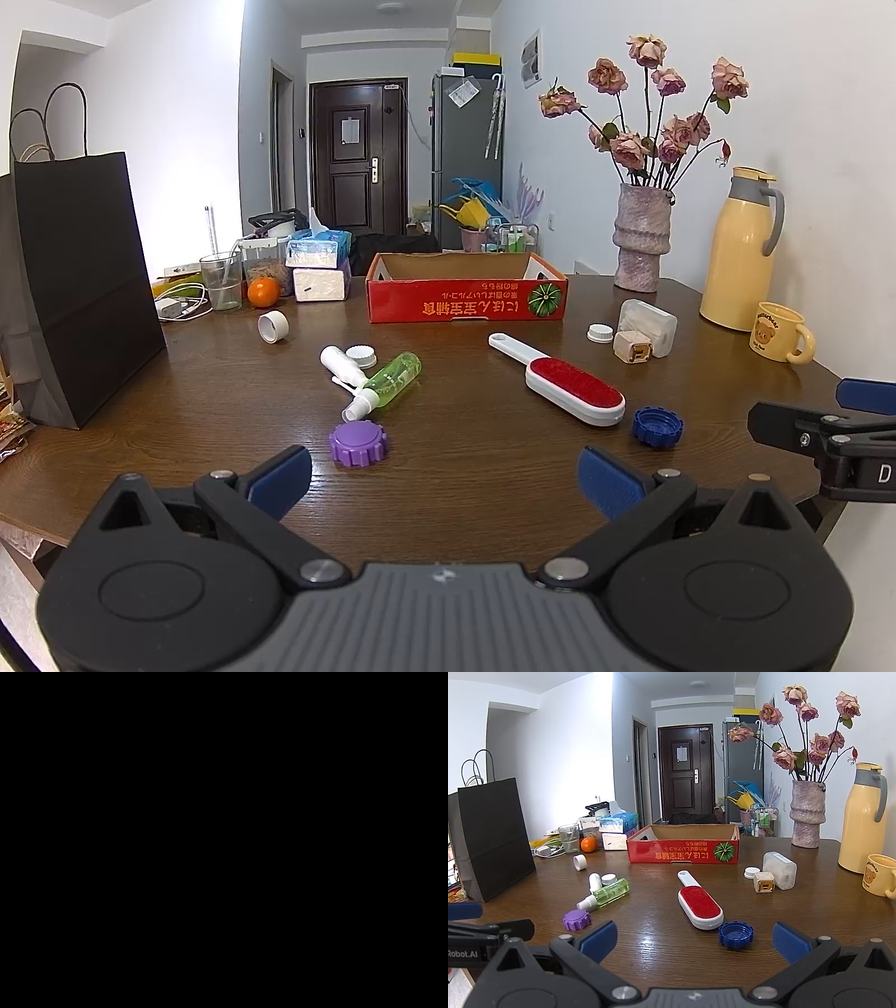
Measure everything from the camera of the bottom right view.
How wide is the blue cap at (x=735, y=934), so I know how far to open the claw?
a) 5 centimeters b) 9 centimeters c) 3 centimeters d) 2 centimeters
a) 5 centimeters
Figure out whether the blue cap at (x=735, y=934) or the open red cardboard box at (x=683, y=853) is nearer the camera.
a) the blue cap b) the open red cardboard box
a) the blue cap
